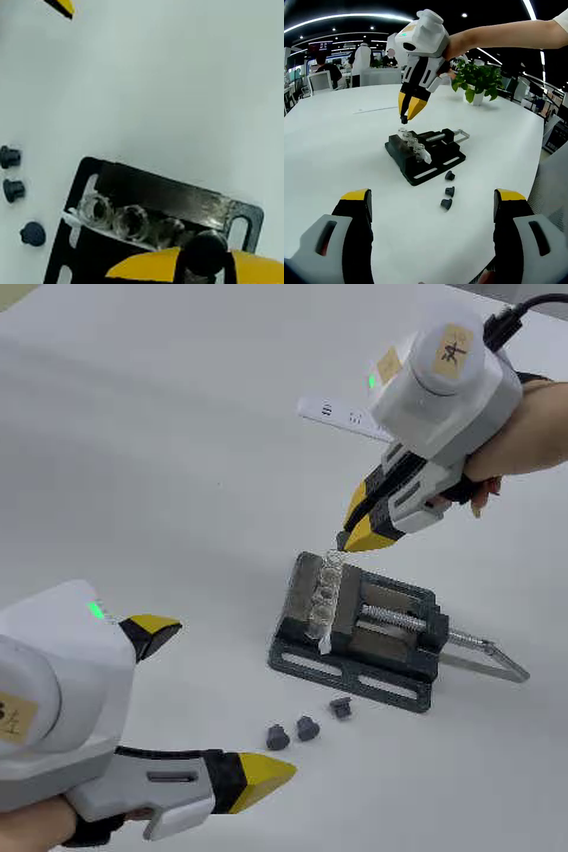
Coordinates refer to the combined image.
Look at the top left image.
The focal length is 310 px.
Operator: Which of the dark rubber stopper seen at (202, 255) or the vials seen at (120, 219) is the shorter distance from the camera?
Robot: the dark rubber stopper
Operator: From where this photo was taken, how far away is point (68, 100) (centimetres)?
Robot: 24.5 cm
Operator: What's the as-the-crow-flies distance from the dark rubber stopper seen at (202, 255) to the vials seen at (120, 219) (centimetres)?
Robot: 6.5 cm
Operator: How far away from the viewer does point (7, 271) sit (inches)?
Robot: 8.4 in
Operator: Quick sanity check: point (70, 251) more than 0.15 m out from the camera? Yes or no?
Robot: yes
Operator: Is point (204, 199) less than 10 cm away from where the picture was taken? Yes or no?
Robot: no
